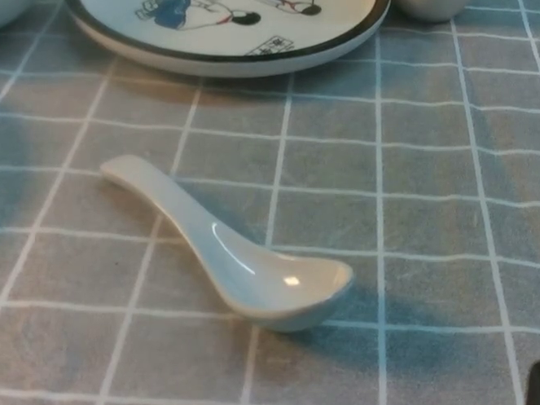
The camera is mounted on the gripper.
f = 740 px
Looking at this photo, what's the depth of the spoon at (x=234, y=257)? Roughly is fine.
about 12 inches
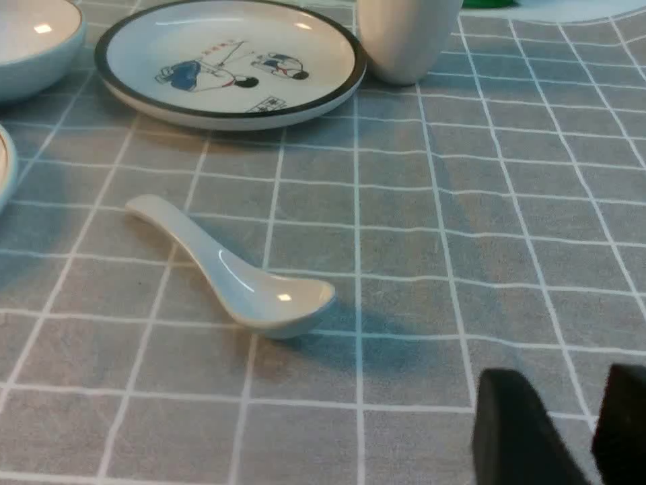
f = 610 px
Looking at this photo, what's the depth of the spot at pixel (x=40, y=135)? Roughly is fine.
about 15 inches
